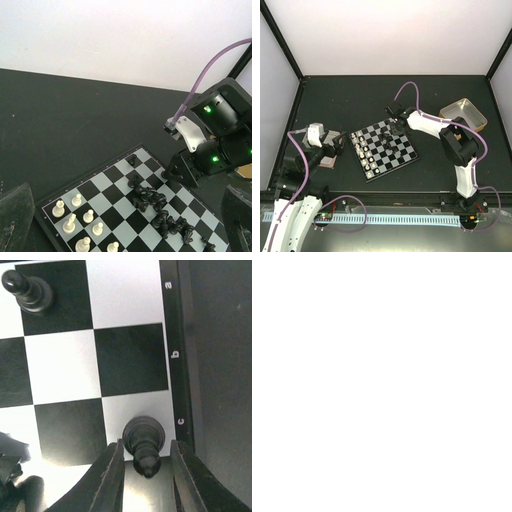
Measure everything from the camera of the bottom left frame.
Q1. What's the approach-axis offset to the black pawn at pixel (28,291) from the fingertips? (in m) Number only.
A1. 0.017

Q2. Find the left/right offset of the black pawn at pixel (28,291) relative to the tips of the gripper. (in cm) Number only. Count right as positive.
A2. -4.6

